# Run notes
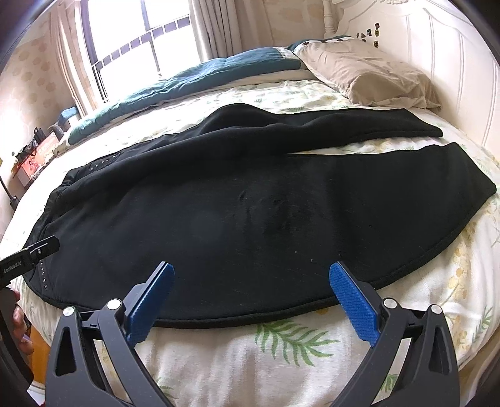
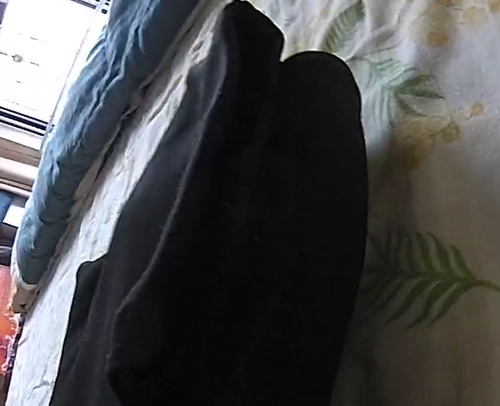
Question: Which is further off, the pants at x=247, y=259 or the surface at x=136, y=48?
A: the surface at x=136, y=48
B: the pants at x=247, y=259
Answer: A

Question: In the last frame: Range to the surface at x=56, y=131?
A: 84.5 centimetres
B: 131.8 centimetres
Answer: A

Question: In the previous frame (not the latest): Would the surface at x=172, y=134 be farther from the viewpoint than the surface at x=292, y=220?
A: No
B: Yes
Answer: B

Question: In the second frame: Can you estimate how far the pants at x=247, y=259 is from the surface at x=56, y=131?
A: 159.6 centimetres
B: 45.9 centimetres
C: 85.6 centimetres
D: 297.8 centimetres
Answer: C

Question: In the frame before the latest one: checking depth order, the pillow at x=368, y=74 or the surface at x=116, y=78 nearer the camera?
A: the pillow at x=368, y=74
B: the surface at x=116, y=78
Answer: A

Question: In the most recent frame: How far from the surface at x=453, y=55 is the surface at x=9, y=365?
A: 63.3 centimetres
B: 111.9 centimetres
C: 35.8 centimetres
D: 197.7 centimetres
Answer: D

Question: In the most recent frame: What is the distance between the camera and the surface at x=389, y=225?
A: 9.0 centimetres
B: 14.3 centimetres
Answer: B

